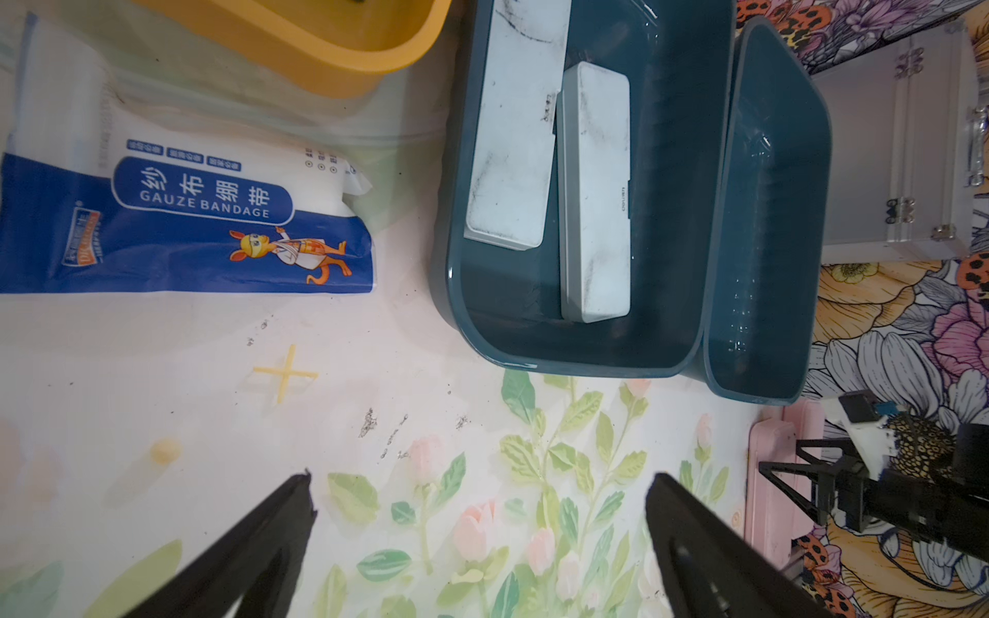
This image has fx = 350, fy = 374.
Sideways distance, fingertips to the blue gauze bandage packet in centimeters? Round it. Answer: Left 13cm.
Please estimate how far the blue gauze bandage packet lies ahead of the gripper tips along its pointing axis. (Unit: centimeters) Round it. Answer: 9cm.
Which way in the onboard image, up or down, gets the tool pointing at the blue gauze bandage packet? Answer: Up.
